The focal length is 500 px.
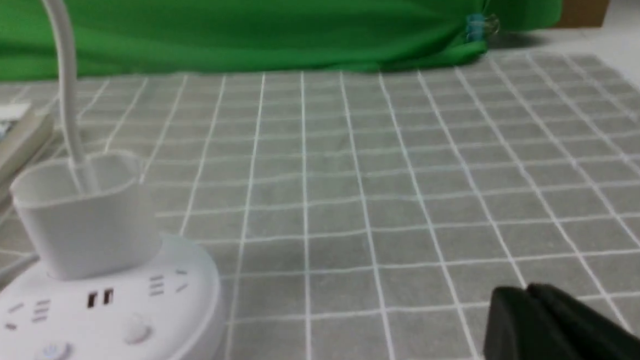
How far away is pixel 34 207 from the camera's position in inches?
10.93

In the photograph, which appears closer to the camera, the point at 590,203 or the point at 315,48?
the point at 590,203

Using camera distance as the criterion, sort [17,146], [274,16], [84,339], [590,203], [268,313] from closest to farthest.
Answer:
[84,339] → [268,313] → [590,203] → [17,146] → [274,16]

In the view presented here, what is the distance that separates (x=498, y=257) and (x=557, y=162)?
14.8 centimetres

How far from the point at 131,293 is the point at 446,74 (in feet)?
1.504

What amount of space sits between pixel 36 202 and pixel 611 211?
1.324 ft

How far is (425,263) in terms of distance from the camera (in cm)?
34.6

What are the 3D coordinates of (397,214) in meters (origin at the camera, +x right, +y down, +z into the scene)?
(0.061, 0.027, 0.393)

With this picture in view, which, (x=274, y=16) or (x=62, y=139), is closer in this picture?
(x=62, y=139)

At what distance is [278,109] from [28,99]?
0.967 feet

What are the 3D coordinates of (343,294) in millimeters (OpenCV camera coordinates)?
(16, 76, 326)

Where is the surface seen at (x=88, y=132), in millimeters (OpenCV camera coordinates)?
(-236, -48, 524)

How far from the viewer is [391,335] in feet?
0.976

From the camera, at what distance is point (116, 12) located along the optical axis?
0.614 meters

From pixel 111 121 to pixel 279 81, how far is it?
196 millimetres

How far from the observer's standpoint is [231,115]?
54.5 centimetres

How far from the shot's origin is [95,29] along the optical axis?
2.050 ft

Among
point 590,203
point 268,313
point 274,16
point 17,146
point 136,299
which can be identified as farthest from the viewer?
point 274,16

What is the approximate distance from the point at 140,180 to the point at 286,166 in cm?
17.8

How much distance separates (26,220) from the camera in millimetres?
285

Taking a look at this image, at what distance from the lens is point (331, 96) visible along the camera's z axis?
574 mm

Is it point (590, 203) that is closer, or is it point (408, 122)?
point (590, 203)

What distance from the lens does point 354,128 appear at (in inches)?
20.17
